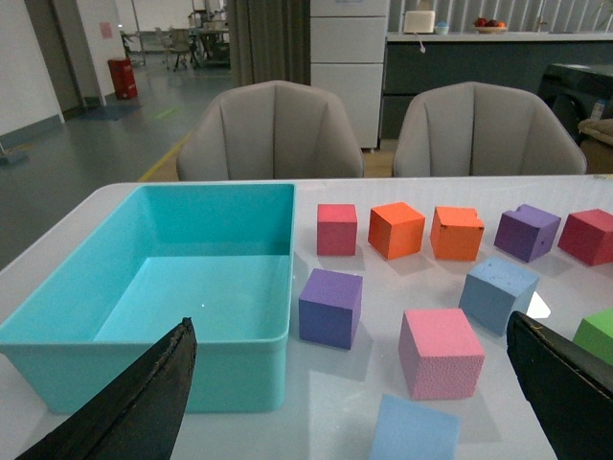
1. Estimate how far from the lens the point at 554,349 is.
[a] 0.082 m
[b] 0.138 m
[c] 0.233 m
[a]
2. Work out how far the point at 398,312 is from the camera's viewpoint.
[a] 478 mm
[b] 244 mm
[a]
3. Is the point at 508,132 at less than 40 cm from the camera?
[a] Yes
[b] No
[b]
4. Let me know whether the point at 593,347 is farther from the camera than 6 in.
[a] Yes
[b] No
[a]
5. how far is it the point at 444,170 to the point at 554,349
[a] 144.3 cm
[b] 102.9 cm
[b]
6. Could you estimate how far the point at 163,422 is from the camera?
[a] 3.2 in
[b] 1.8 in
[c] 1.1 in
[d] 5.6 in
[a]
